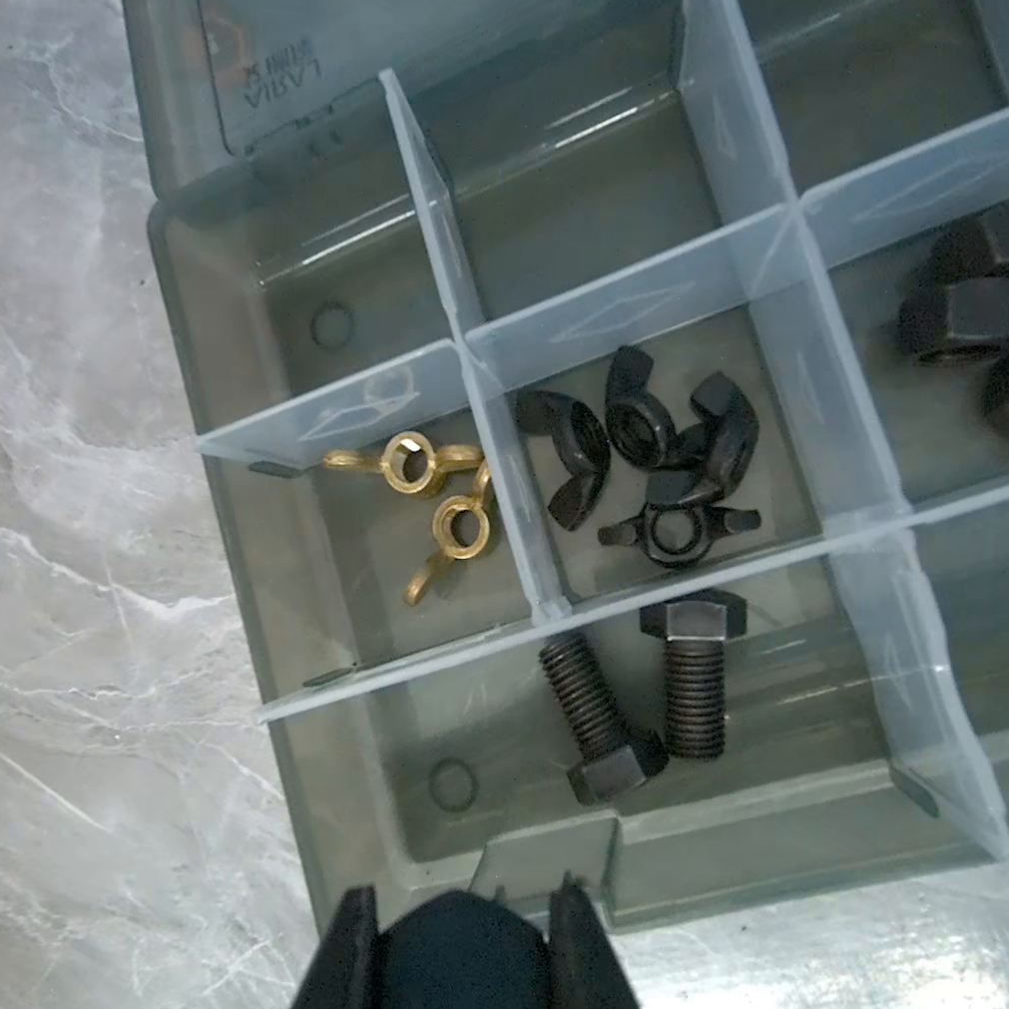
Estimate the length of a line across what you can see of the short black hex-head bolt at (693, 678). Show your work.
Actual size: about 4.1 cm
Edge pixels: (693, 593), (693, 759)
Apparent size = 759 - 593 = 166 px
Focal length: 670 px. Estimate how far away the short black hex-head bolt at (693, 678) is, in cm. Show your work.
Depth = focal length * actual size / apparent size = 670 * 4.1 / 166 = 16.5 cm
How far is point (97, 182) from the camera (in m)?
0.25
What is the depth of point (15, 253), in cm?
25.6
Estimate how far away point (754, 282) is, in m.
0.17
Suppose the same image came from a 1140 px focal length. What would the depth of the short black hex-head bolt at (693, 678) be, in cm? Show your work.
Depth = focal length * actual size / apparent size = 1140 * 4.1 / 166 = 28.2 cm
